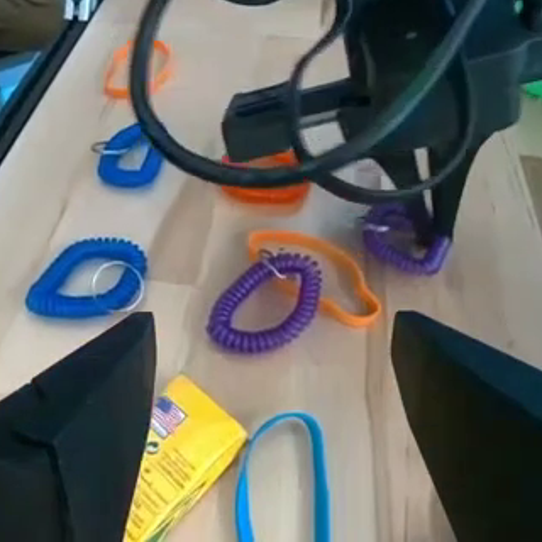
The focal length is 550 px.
Answer right or left: where is the yellow box seen at (197, 437) relative to the blue coil seen at (49, 304) in the photo?
Options: right | left
=> right
The blue coil seen at (49, 304) doesn't move. Which way, right or left, does the purple coil seen at (249, 341) need to travel in the image to reach it?
Options: right | left
=> left
Is the purple coil seen at (249, 341) too wide to fit between the fingers when they open to 89 millimetres?
Options: No | Yes
=> No
